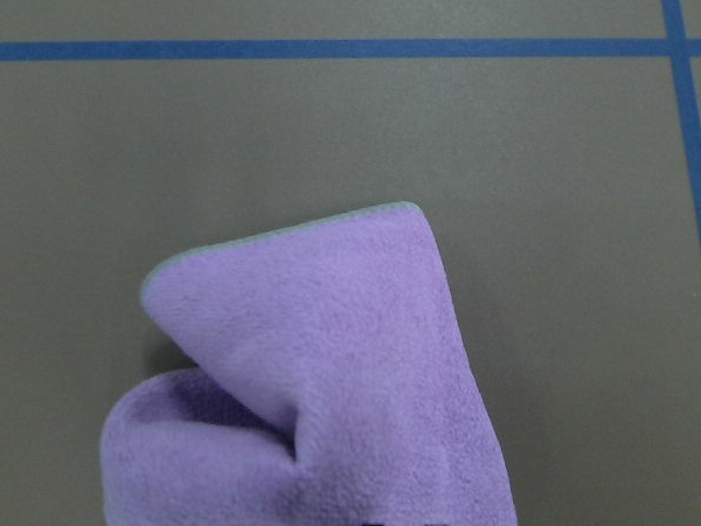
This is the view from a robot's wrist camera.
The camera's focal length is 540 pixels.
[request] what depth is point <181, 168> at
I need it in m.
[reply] 0.253
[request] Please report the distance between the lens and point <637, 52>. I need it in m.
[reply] 0.268
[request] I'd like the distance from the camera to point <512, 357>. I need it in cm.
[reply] 23.7
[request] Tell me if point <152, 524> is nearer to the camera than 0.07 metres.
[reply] No
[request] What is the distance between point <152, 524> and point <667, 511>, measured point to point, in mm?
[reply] 205
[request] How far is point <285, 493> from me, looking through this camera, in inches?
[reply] 6.1
